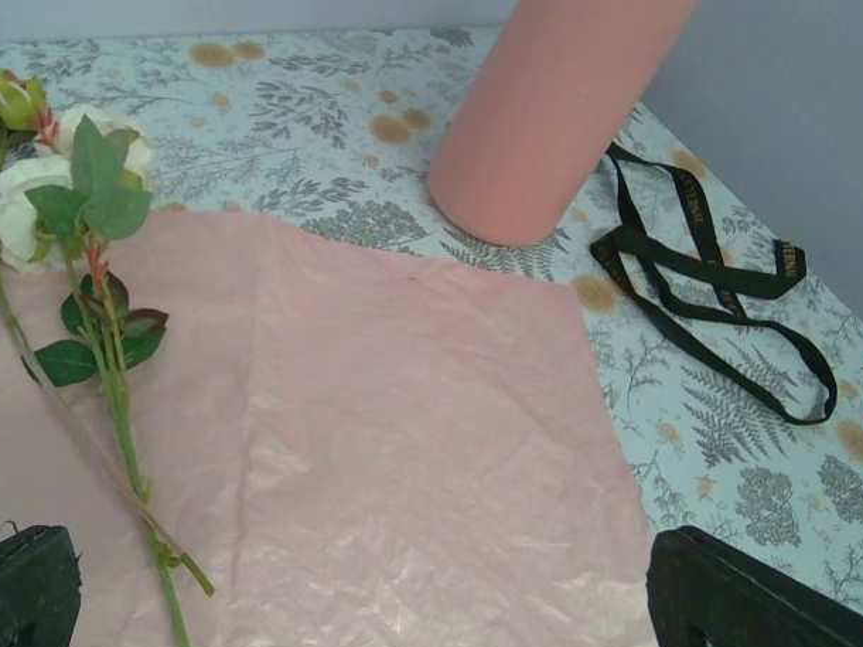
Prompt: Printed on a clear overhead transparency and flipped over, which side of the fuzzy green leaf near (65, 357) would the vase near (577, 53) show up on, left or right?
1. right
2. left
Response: 2. left

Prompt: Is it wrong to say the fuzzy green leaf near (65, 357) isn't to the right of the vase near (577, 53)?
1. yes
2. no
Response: 2. no

